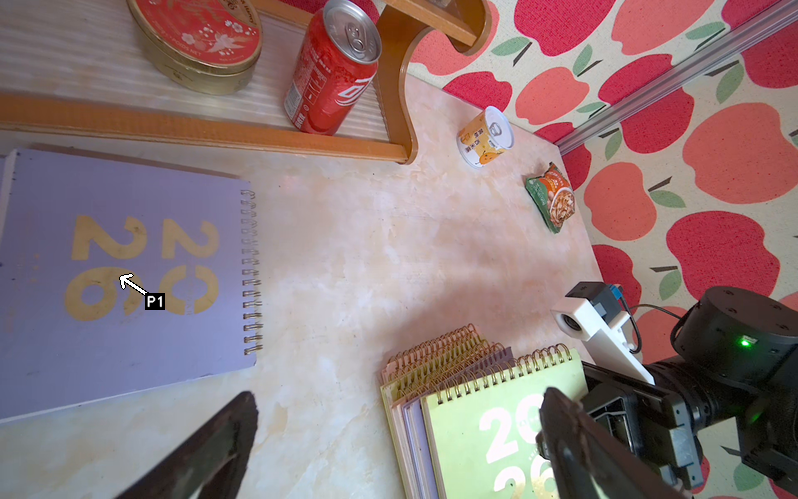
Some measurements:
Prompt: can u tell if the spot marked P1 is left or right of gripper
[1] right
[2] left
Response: 2

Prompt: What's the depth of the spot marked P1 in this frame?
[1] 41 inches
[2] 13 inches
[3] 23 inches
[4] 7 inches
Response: 4

